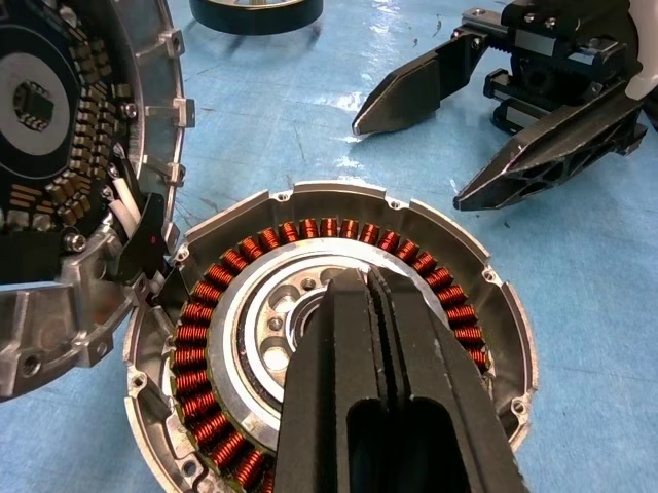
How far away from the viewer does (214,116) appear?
200 mm

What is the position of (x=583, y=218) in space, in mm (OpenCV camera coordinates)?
(107, -13, 170)

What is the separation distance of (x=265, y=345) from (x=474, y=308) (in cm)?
5.9

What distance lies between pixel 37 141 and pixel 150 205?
28 millimetres

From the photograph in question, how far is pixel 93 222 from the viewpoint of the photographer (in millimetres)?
85

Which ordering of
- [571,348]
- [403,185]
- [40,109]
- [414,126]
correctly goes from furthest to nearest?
1. [414,126]
2. [403,185]
3. [571,348]
4. [40,109]

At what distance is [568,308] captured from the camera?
14.1 centimetres

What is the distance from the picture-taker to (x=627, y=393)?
0.403ft

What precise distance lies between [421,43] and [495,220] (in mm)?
160

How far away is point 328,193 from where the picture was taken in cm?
12.5

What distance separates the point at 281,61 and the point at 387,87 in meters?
0.09

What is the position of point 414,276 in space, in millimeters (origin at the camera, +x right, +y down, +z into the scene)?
(24, 8, 113)

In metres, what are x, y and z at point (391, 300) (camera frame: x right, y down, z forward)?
(0.012, 0.010, 0.079)

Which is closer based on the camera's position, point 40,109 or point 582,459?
point 40,109

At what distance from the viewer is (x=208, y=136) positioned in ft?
0.62

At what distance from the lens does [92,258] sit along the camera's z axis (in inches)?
3.16

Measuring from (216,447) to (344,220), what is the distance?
7.2 centimetres

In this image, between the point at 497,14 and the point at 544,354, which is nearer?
the point at 544,354

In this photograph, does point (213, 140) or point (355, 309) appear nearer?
point (355, 309)

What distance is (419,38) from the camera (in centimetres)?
27.1

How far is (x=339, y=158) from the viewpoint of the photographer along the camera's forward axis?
0.18 m

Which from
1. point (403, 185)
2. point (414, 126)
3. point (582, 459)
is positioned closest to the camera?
point (582, 459)

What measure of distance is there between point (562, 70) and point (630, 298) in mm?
95
